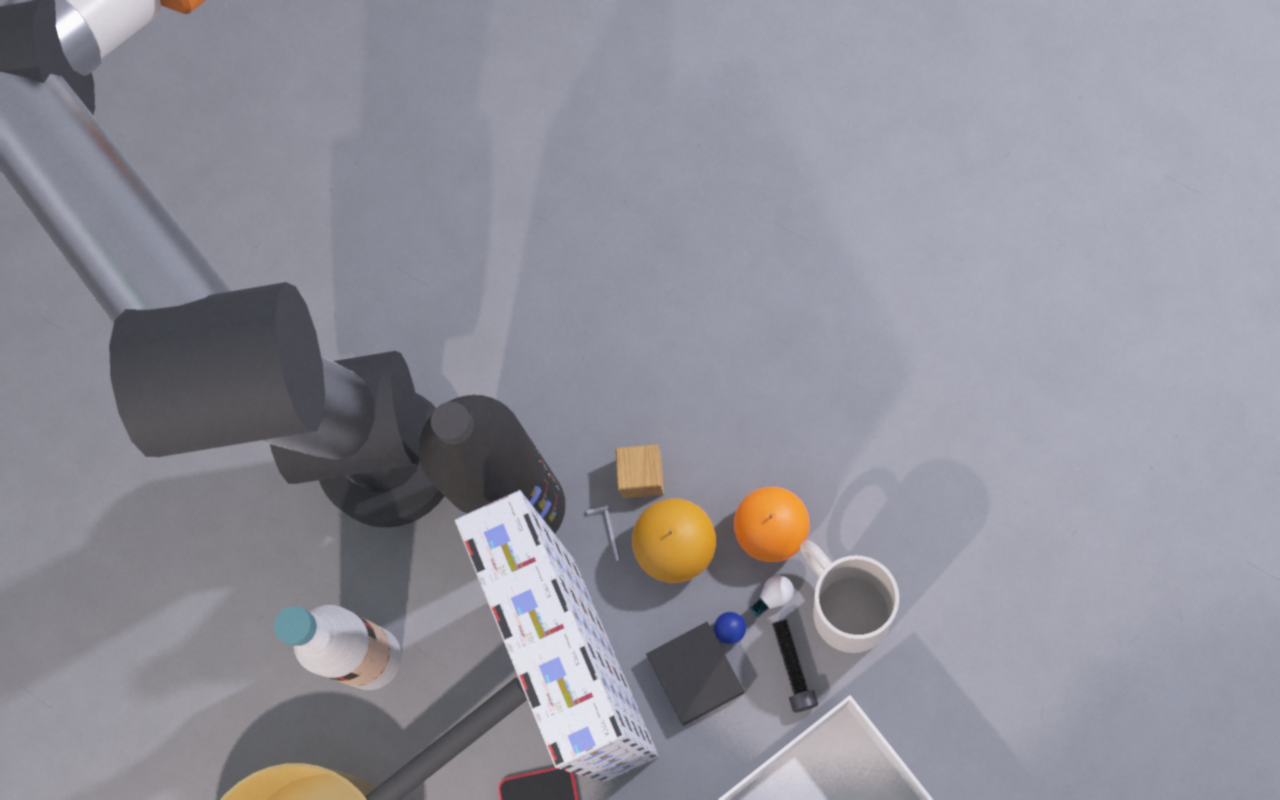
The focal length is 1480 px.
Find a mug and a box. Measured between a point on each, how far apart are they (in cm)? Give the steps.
Mug: pixel (851, 599), depth: about 137.2 cm
Box: pixel (695, 673), depth: about 134.9 cm
Difference across the image: about 15.9 cm
Depth difference = 137.2 - 134.9 = 2.3 cm
Total distance = sqrt(difference across the image^2 + depth difference^2) = sqrt(15.9^2 + 2.3^2) = 16.1 cm
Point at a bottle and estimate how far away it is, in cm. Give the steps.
Pixel: (340, 645)
Opposite edges: (321, 675), (352, 613)
Span in the image = sqrt((352 - 321)^2 + (675 - 613)^2) = 69 px
Actual span: about 5.7 cm
Distance = focal length * actual span / span in the image = 1480 * 5.7 / 69 = 122.3 cm
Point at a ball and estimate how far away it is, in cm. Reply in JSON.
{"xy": [730, 628], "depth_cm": 135.0}
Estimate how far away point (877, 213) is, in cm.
148.2
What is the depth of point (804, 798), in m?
1.33
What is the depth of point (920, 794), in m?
1.28
